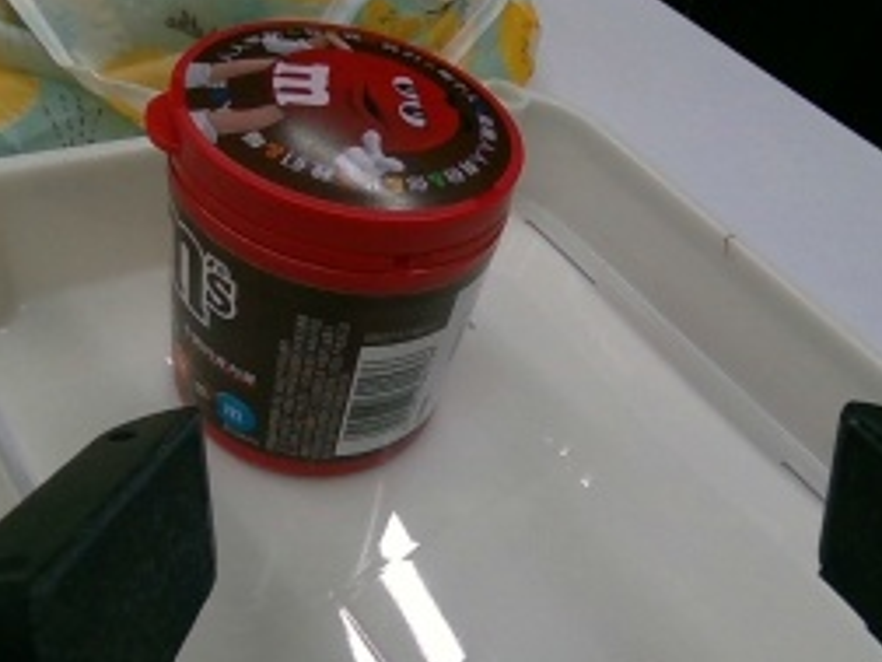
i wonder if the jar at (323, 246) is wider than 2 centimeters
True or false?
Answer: True.
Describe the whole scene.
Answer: A round candy container with a red lid and a dark label sits in a glossy white tray that reflects bright light. Two dark gripper jaws come in from the lower left and the right edge. Behind the tray are a patterned material in yellow and pale green, a white surface and a black area in the top right corner.
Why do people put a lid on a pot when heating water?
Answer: A lid keeps the heat in, so the water boils sooner.
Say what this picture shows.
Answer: A brown M&M's container with a red lid stands in a shiny white tray, between the two dark jaws of a gripper.
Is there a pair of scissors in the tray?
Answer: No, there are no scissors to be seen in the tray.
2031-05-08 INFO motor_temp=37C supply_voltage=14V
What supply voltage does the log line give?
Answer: The log line gives a supply voltage of 14 V.
